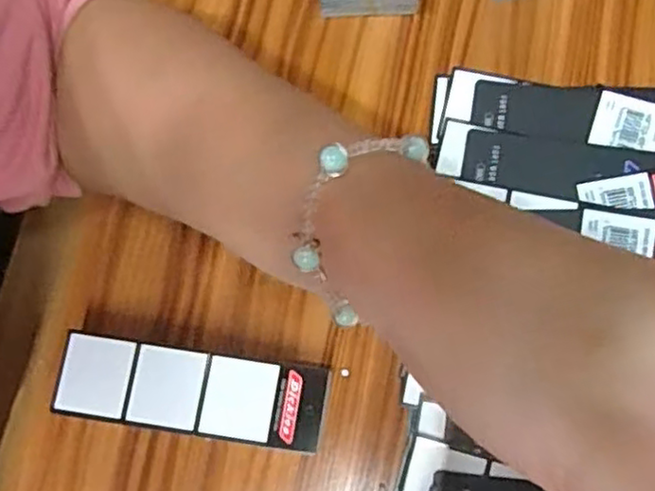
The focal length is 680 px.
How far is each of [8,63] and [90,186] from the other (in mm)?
66

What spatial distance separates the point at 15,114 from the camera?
24.2 centimetres

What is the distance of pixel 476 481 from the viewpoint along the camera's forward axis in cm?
29.2

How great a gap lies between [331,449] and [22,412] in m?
0.147

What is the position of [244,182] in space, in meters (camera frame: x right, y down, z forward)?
(-0.022, -0.017, 0.190)

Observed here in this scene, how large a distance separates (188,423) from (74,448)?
2.44 inches

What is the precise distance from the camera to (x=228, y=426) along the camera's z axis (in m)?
0.303

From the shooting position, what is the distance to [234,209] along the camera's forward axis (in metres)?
0.201

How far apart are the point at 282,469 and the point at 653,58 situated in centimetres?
28.5

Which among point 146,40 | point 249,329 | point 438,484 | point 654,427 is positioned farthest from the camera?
point 249,329

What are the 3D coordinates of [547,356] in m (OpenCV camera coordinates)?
(0.039, 0.020, 0.118)

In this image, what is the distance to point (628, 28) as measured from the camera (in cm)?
36.2

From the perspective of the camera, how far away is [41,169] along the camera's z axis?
26.4 cm

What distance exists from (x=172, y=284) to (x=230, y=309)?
0.104 feet

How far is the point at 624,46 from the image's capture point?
1.182 ft

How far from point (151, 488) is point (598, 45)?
320mm

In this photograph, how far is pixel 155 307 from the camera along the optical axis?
0.341m

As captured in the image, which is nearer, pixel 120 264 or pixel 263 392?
pixel 263 392

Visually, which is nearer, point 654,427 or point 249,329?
point 654,427

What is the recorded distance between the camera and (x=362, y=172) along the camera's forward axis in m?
0.155

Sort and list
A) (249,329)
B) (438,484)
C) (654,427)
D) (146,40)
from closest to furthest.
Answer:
1. (654,427)
2. (146,40)
3. (438,484)
4. (249,329)

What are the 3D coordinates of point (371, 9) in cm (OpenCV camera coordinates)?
(2.4, -12.3, 36.0)
